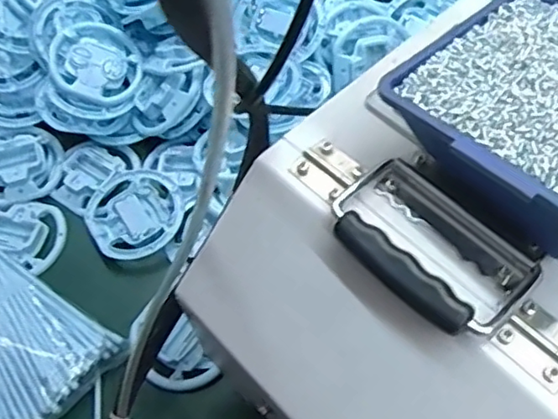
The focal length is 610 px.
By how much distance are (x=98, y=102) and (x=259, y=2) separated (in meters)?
0.219

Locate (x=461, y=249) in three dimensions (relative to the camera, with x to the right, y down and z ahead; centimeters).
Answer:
(9.5, 2.1, 31.5)

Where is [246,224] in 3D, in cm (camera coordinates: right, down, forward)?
(-1.9, 0.9, 35.2)

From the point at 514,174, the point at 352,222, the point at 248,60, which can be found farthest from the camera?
the point at 248,60

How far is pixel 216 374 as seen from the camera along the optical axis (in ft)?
1.877

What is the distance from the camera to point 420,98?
0.300m

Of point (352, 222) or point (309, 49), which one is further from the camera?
point (309, 49)

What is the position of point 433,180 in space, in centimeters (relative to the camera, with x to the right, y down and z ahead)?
(8.7, -1.6, 34.1)

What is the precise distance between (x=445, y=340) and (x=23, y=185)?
54.7cm

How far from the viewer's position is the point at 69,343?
561 mm

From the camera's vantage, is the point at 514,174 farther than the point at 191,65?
No

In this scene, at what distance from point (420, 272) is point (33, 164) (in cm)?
54.7

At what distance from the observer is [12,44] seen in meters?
0.743

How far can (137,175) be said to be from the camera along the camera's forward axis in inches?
27.14

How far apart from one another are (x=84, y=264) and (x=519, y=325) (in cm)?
48.2

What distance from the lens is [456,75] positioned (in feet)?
0.996

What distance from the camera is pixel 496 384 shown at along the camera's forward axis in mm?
286

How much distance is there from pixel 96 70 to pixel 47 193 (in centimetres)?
15.3

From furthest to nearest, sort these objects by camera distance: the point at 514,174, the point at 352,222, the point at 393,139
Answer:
the point at 393,139
the point at 352,222
the point at 514,174

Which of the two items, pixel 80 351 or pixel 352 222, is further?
pixel 80 351

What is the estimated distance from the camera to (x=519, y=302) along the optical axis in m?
0.286

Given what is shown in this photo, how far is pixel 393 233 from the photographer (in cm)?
31.1

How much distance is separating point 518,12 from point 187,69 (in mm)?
430
